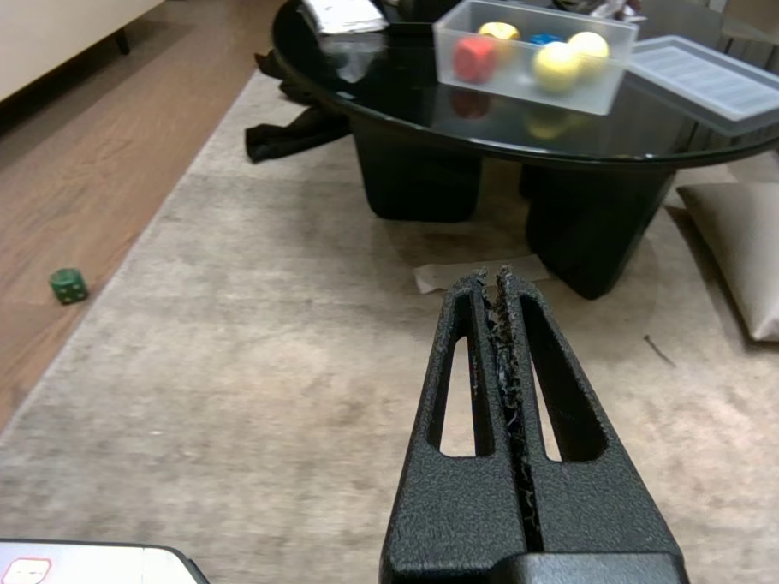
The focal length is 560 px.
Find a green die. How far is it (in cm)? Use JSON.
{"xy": [69, 285], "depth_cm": 99.1}
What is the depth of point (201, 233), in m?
1.175
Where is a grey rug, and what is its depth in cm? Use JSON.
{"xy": [202, 439], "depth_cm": 81.7}
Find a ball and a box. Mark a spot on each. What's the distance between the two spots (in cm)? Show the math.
Ball: at (556, 62), depth ~ 71.5 cm
Box: at (586, 97), depth ~ 72.1 cm
Difference in the image plane ~ 5.8 cm
Depth difference = 72.1 - 71.5 = 0.6 cm
Straight-line distance = sqrt(difference in the image plane**2 + depth difference**2) = sqrt(5.8**2 + 0.6**2) = 5.8 cm
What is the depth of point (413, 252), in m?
1.167
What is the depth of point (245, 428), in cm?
83.6
